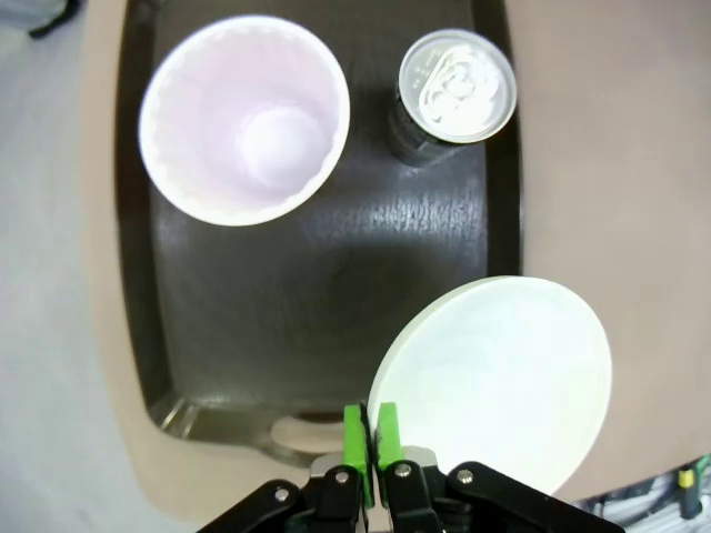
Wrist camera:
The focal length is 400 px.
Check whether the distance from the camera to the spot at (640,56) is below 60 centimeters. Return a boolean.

true

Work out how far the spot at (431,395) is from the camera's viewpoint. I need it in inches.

6.2 inches

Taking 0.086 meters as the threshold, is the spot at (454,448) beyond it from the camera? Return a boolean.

true

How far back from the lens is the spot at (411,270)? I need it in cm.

29.7 centimeters

